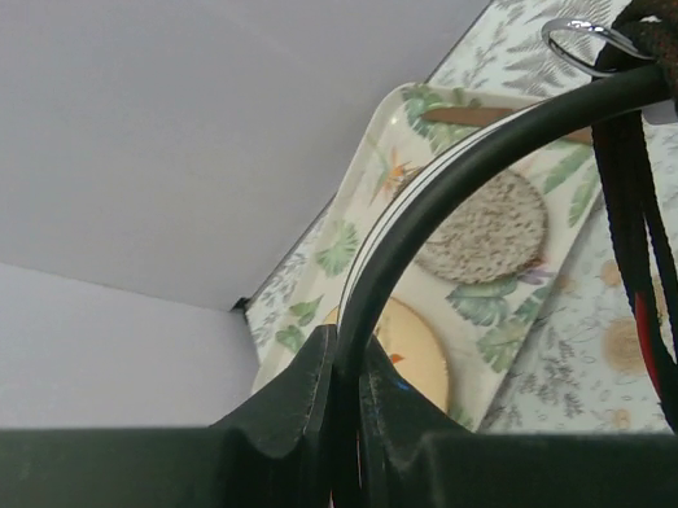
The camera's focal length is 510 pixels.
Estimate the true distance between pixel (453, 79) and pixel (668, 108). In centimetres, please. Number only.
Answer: 48.7
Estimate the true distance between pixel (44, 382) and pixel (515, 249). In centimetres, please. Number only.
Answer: 48.1
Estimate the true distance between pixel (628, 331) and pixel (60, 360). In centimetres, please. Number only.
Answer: 54.9
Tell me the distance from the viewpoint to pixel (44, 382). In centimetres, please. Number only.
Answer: 52.0
